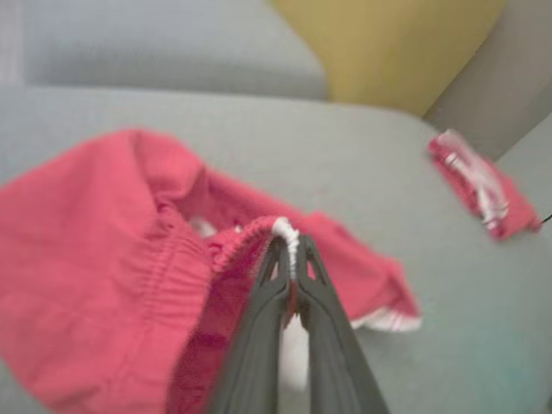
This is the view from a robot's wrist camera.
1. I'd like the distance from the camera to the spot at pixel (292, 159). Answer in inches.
Looks like 10.9 in.
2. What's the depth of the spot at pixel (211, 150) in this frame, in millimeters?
250 mm.
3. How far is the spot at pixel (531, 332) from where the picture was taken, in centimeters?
I'd estimate 26.6 cm.
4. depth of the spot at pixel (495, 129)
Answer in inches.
27.2 in or so.
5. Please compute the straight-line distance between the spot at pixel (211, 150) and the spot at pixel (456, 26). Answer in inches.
Roughly 26.6 in.
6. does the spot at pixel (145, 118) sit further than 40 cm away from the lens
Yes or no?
No
